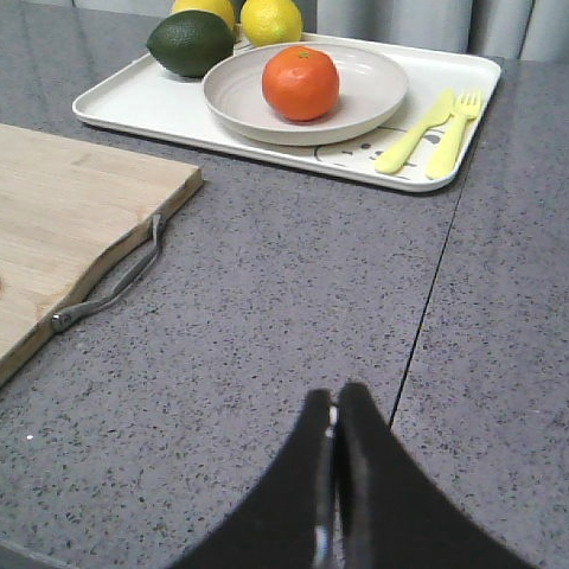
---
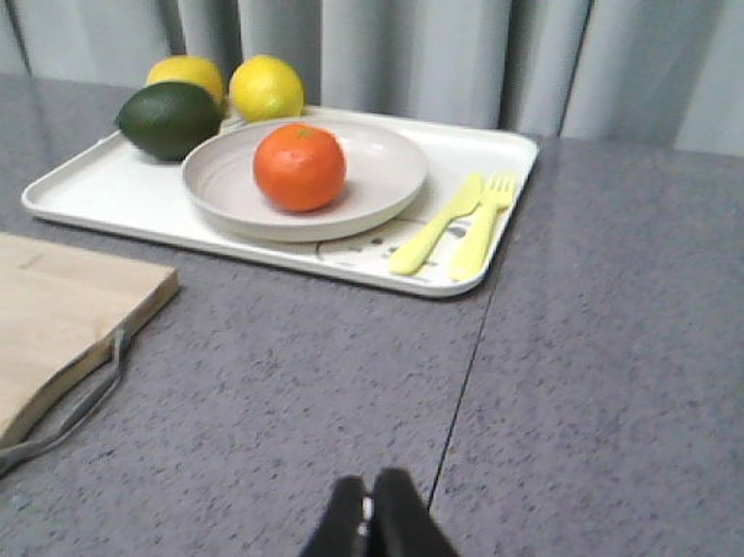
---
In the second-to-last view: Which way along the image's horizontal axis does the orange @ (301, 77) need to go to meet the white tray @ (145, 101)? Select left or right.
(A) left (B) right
(A)
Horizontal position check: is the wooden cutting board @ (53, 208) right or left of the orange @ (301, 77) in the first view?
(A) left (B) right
(A)
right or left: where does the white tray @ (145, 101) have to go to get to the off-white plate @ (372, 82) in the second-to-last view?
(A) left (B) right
(B)
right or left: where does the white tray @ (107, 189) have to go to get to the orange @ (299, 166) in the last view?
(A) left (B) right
(B)
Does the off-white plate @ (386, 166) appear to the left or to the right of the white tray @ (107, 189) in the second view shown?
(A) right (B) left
(A)
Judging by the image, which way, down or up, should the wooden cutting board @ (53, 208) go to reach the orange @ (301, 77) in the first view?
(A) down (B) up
(B)
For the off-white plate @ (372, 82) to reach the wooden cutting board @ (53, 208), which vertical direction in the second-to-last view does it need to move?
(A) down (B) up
(A)
